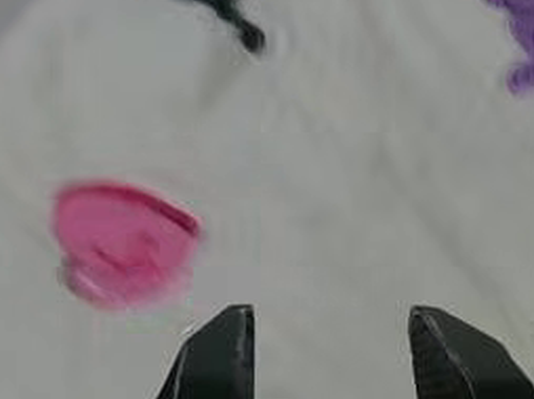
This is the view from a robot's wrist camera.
To fit around the pink heart, the fingers should spread 0.058 m.
From the look of it, the pink heart is 0.370 m from the camera.
